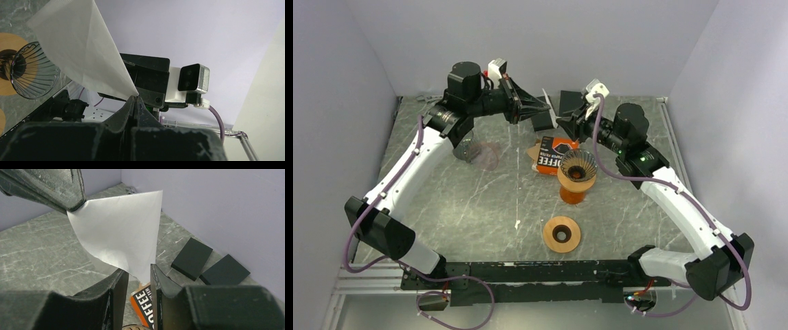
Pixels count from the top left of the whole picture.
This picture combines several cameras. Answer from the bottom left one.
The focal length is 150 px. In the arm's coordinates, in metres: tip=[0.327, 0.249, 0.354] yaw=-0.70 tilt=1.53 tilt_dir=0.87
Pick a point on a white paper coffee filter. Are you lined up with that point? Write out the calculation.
White paper coffee filter: at (124, 233)
Spot straight below the gripper: (137, 327)
Error right in the image ≈ -0.012 m
Error up in the image ≈ 0.000 m
Image right, in the arm's axes = (cos(yaw), sin(yaw)) = (cos(-0.70), sin(-0.70)) = (0.765, -0.644)
Image up, in the arm's axes = (-sin(yaw), cos(yaw)) = (0.644, 0.765)
Move = error right × image right + error up × image up = -0.012 × (0.765, -0.644) + 0.000 × (0.644, 0.765) = (-0.009, 0.008) m
Target = tip + move = (0.327, 0.249) + (-0.009, 0.008) = (0.318, 0.257) m
Length of the move = √((-0.009)² + 0.008²) = 0.012 m
Lined up (within 0.02 m)? 0.012 < 0.02, so yes
